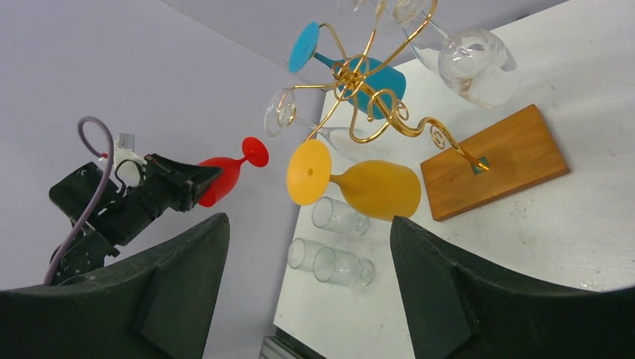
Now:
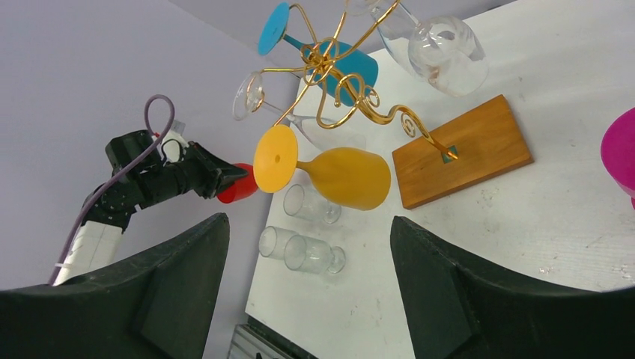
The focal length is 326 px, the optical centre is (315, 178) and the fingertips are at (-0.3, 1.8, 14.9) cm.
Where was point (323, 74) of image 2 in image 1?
[354, 90]
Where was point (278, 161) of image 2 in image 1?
[311, 175]
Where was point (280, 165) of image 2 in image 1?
[313, 179]
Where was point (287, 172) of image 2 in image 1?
[320, 185]
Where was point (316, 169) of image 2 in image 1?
[347, 182]
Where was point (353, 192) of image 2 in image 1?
[382, 204]
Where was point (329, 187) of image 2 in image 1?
[359, 199]
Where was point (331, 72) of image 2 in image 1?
[362, 88]
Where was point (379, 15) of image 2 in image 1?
[410, 32]
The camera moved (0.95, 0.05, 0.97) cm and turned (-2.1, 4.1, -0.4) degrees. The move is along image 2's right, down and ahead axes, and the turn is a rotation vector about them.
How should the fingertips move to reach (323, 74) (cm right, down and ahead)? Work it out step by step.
Same point in image 1: (354, 90)
Lens distortion: small
Without the rotation = (354, 90) rotated by (2.1, -4.1, 0.4) degrees = (331, 78)
Disparity in x = 331 − 323 = 8 px, too small to triangulate
Estimated depth ≈ 35.6 cm
Right of the camera ≈ 1.0 cm
Down from the camera ≈ -11.5 cm
Offset = (right, down, depth) − fingertips = (1.0, -11.5, 35.6) − (-0.3, 1.8, 14.9) = (1.3, -13.3, 20.7) cm
Would closing now pinch that exact spot? no
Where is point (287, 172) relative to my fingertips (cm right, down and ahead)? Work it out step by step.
Same point in image 1: (320, 185)
Lens distortion: small, but the point shifts too little to triangulate reliably
Estimated depth ≈ 33.7 cm
Right of the camera = (x − centre x) × depth ÷ focal length = (287 − 315) × 33.7 ÷ 326 = -2.9 cm
Down from the camera = (y − centre y) × depth ÷ focal length = (172 − 178) × 33.7 ÷ 326 = -0.6 cm
Offset = (right, down, depth) − fingertips = (-2.9, -0.6, 33.7) − (-0.3, 1.8, 14.9) = (-2.6, -2.4, 18.8) cm
Would closing now pinch that exact spot? no
